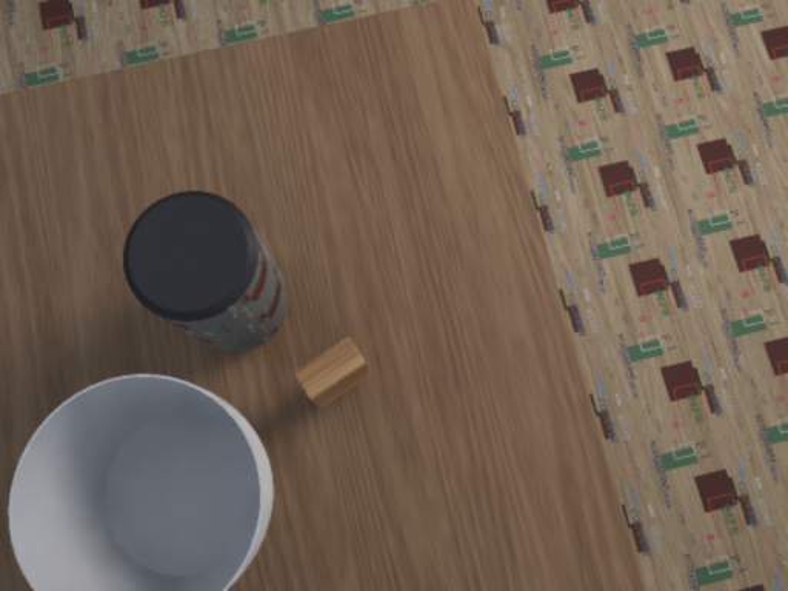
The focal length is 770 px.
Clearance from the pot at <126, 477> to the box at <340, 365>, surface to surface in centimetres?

about 3.4 centimetres

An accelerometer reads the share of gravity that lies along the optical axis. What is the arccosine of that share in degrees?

about 12°

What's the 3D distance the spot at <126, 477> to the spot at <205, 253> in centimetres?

about 17.5 centimetres

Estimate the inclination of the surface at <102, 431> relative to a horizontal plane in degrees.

about 78°

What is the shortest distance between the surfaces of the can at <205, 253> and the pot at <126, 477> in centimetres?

about 2.6 centimetres

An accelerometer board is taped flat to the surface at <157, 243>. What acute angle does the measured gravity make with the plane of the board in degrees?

about 90°

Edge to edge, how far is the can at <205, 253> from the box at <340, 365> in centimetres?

about 3.6 centimetres

